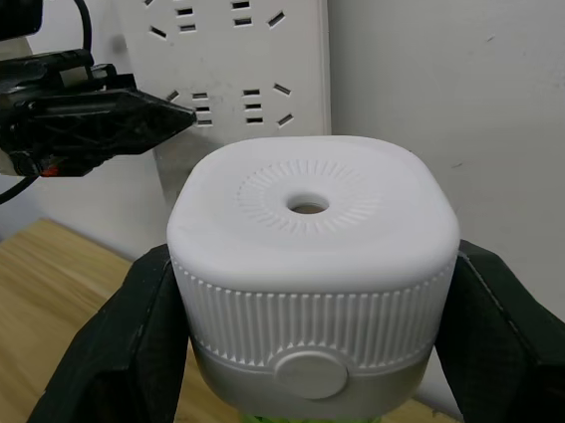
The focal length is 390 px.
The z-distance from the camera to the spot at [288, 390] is 73 millimetres.
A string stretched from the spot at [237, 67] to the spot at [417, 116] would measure 95 millimetres.
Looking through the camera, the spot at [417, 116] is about 201 millimetres away.
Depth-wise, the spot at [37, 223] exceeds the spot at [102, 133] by 394 millimetres.
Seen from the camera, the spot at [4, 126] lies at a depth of 177 millimetres.
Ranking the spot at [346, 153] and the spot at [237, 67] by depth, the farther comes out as the spot at [237, 67].
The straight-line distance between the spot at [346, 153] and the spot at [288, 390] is 55 millimetres.
